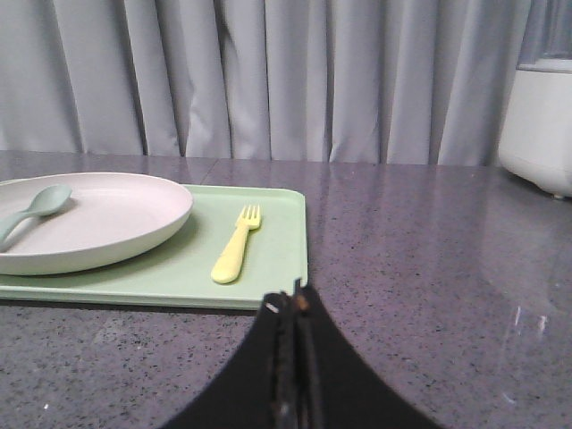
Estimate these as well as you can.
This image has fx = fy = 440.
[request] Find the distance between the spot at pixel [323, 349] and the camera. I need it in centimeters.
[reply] about 8.3 cm
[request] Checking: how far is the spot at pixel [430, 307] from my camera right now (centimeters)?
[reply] about 32.3 cm
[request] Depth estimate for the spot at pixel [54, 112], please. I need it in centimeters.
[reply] about 74.9 cm
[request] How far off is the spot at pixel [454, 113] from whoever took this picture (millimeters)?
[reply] about 714 mm
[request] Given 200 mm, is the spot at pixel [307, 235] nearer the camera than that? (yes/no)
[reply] no
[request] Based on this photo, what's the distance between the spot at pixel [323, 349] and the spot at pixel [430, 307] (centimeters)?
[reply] about 26.4 cm
